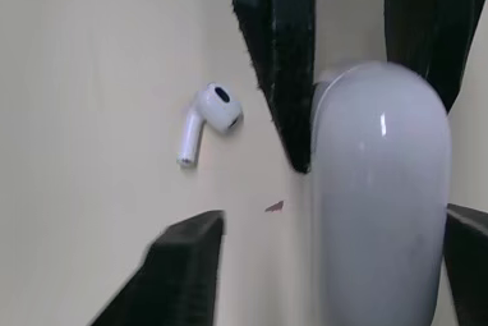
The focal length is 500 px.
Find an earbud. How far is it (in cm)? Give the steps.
Position in the image: (213, 108)
Edges: (181, 142), (230, 95)
Apparent size = √((230 − 181)² + (142 − 95)²) = 68 px
Actual size ≈ 2.3 cm
Distance = focal length × actual size ÷ apparent size = 500 × 2.3 ÷ 68 = 16.9 cm
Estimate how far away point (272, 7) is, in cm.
8.6
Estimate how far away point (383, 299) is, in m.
0.08
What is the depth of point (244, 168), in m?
0.17
